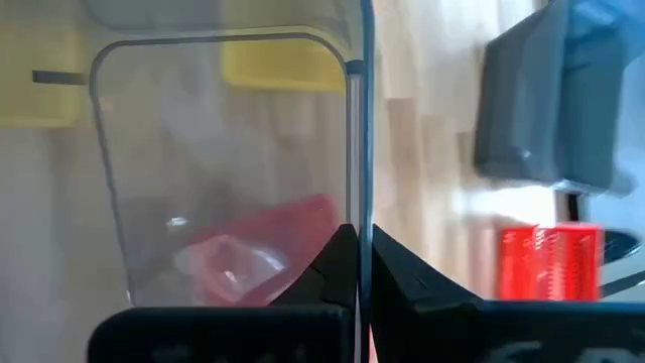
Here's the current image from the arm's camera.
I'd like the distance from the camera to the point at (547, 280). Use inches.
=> 16.5 in
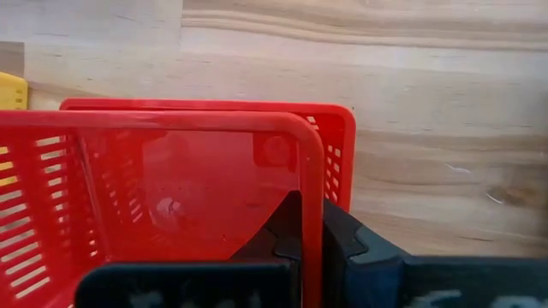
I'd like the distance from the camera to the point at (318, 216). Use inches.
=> 2.8 in
